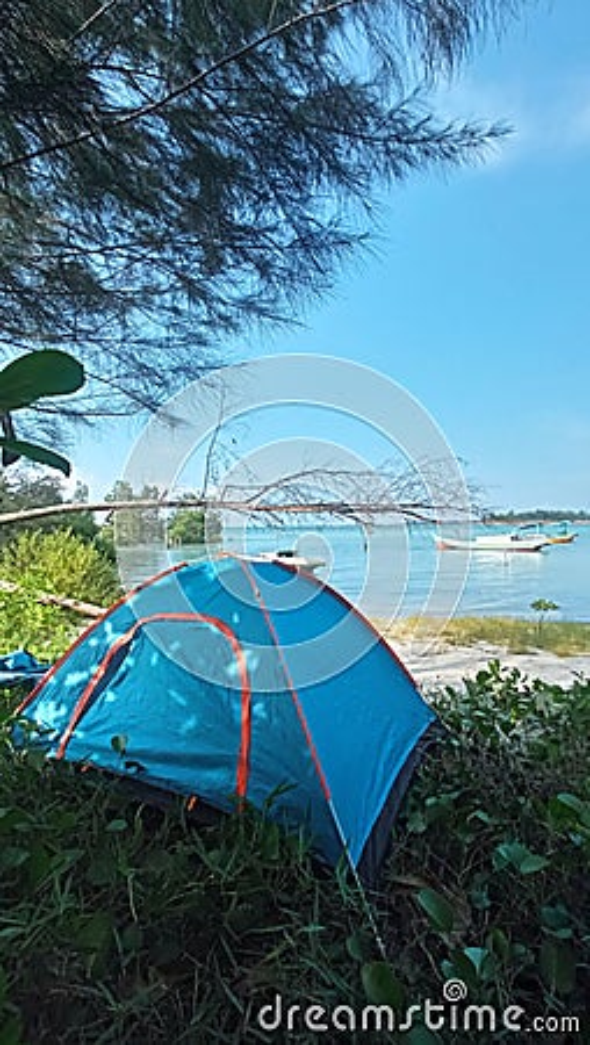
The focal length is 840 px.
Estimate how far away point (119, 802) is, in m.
4.489
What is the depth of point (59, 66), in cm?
430.9
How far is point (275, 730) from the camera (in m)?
4.448
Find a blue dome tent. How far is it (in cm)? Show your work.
Location: (242, 700)
Edges: (70, 649), (419, 755)
Size in pixels = √((419 - 70)² + (755 - 649)²) = 365 px
Physical size ≈ 205.0 cm
Depth = focal length · physical size / size in pixels = 840 · 205.0 / 365 = 471.8 cm
